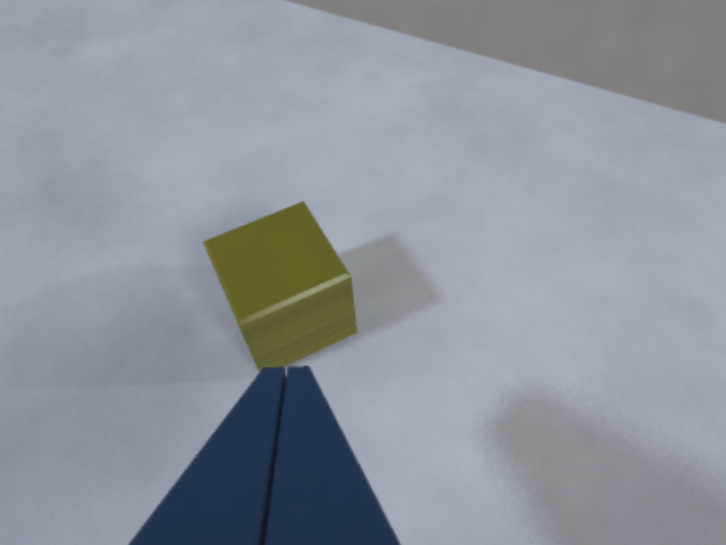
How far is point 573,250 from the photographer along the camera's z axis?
0.723ft

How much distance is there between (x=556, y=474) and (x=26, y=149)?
28.9 centimetres

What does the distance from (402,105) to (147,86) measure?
14.8 centimetres

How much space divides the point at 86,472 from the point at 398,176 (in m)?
0.172

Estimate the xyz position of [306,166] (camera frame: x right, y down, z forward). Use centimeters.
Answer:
(-2.8, -5.1, 25.7)

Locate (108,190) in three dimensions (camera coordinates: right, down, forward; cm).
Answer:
(-12.4, -4.0, 25.3)

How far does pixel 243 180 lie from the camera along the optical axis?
0.253 metres

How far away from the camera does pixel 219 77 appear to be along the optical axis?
30.4 centimetres

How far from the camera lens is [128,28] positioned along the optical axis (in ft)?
1.122

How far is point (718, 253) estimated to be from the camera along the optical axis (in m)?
0.216

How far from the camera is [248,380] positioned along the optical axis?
0.192 m

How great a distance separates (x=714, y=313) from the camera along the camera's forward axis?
0.659 feet

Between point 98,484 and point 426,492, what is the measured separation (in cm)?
10.6

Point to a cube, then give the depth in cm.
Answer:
(284,286), 16.9 cm

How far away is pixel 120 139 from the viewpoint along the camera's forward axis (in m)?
0.275
